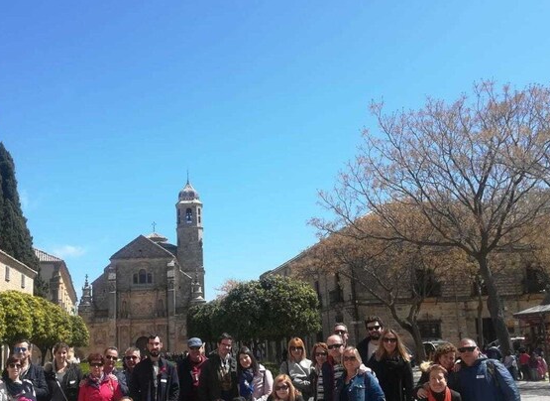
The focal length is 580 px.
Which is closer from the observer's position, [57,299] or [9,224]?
[9,224]

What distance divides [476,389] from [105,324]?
2195 inches

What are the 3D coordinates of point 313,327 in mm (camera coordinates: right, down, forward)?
(2350, 7738, 35256)

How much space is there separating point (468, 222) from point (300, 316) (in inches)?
520

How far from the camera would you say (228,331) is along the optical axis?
35.0 meters

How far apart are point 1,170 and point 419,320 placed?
32.7m

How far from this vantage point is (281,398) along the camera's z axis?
6.05 metres

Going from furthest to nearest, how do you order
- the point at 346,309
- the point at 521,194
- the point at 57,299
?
the point at 57,299, the point at 346,309, the point at 521,194

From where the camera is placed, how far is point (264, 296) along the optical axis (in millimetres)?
34634

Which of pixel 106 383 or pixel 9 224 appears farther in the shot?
pixel 9 224

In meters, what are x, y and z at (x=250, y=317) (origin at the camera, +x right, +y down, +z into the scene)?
(-1.48, 6.96, 34.20)

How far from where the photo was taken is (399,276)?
3163 centimetres

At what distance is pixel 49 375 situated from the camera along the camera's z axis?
263 inches

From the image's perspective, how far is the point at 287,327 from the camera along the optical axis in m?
34.2

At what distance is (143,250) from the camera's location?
5988 centimetres

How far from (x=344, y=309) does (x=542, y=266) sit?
41.2ft

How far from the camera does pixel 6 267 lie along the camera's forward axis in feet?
118

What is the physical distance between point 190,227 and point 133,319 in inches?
595

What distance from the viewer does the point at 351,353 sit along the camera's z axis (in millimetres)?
5812

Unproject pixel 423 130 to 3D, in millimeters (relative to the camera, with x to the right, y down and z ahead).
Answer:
(5251, -2457, 21152)

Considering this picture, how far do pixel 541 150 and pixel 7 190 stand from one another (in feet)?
123

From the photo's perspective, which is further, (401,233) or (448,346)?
(401,233)

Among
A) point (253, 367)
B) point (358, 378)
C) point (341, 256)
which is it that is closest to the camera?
point (358, 378)
